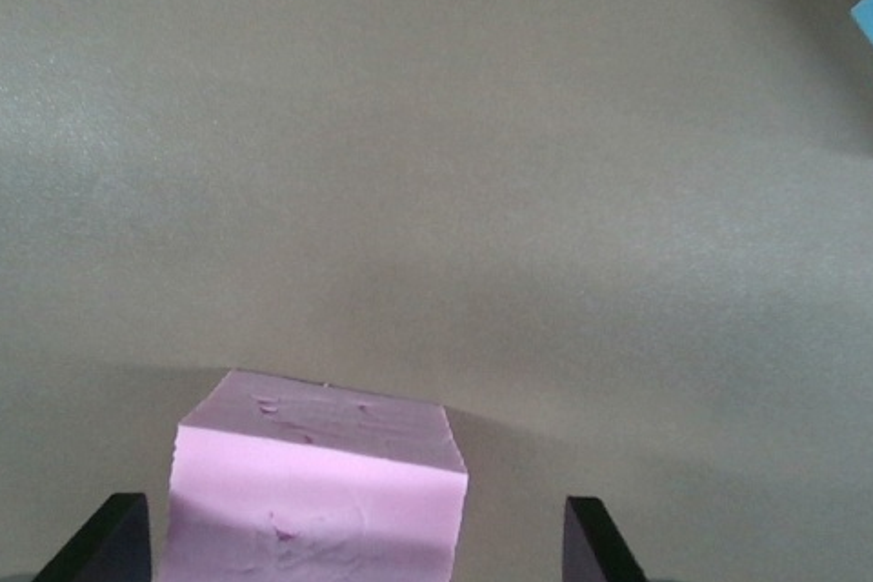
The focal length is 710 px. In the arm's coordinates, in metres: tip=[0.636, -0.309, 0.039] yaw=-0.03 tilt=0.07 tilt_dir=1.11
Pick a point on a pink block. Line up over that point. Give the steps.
Pink block: pixel (315, 497)
Going straight down, the gripper lands at: (356, 536)
Error right in the image ~ -0.007 m
Error up in the image ~ 0.015 m
Image right, in the arm's axes = (cos(yaw), sin(yaw)) = (cos(-0.03), sin(-0.03)) = (1.000, -0.030)
Image up, in the arm's axes = (-sin(yaw), cos(yaw)) = (0.030, 1.000)
Move = error right * image right + error up * image up = -0.007 * (1.000, -0.030) + 0.015 * (0.030, 1.000) = (-0.007, 0.015) m
Target = tip + move = (0.636, -0.309) + (-0.007, 0.015) = (0.629, -0.294) m
Length of the move = sqrt((-0.007)**2 + 0.015**2) = 0.017 m
Lined up before moving (within 0.02 m)? 0.017 < 0.02, so yes
